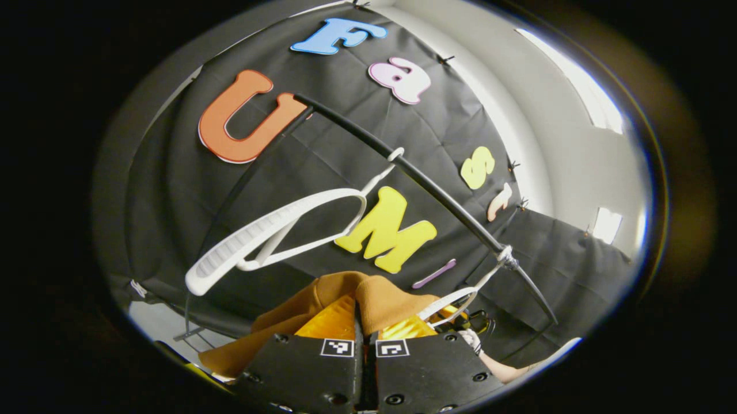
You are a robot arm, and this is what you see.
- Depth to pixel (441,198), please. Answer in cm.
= 22.2
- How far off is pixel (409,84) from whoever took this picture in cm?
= 47.7
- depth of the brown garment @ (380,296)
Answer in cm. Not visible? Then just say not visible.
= 11.5
